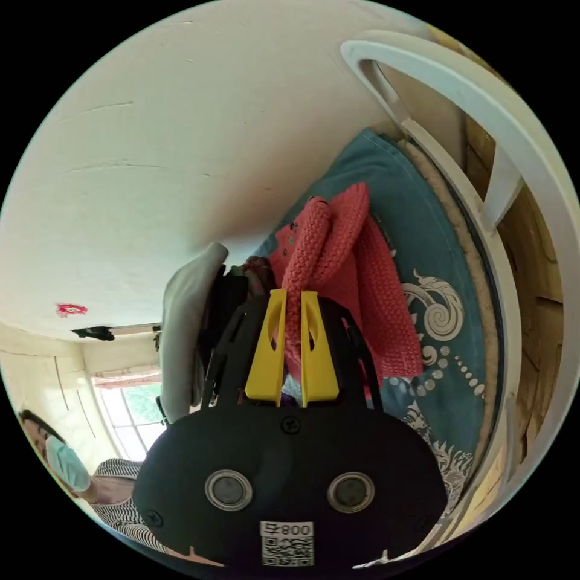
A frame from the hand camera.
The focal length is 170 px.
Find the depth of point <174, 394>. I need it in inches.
Approximately 8.4 in.

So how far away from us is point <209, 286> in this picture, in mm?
Approximately 270 mm.

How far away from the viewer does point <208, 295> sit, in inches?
Approximately 10.7 in.

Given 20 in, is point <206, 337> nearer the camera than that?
Yes.

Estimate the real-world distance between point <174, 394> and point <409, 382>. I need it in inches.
Approximately 14.0 in.

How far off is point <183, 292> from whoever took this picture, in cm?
Approximately 25.7 cm.

